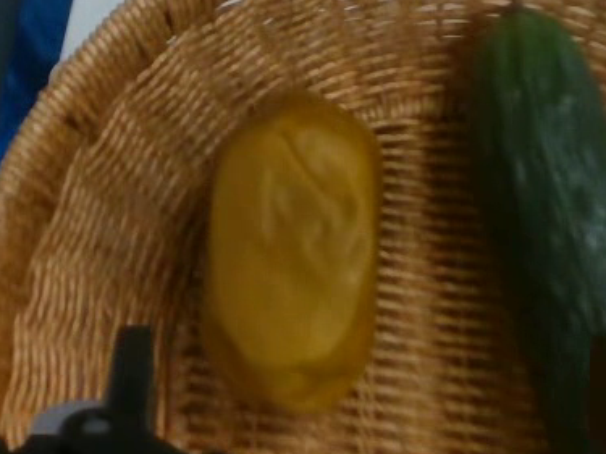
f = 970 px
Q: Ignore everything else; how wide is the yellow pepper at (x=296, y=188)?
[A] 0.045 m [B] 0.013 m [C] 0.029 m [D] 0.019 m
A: [A]
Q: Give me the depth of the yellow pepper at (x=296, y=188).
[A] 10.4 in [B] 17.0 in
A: [A]
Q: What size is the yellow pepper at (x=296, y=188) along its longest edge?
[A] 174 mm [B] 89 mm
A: [B]
